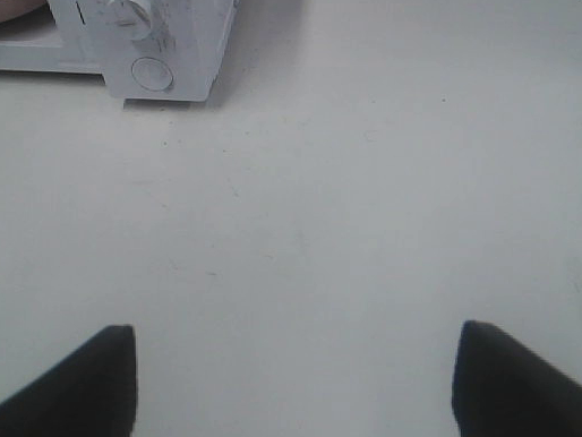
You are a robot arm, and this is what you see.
**How far does the button at (151, 73) lie from the point of view of this shot?**
~0.506 m.

**nearer the camera? the spot at (249, 394) or the spot at (272, 136)**
The spot at (249, 394).

**What's the z-distance of the spot at (581, 186) from the camera?**
~0.476 m.

**I need the actual distance from the spot at (318, 73) to the button at (151, 73), not the on-screen one.**
~0.172 m.

**Work out whether the spot at (318, 73) or the spot at (499, 300) is the more distant one.**
The spot at (318, 73).

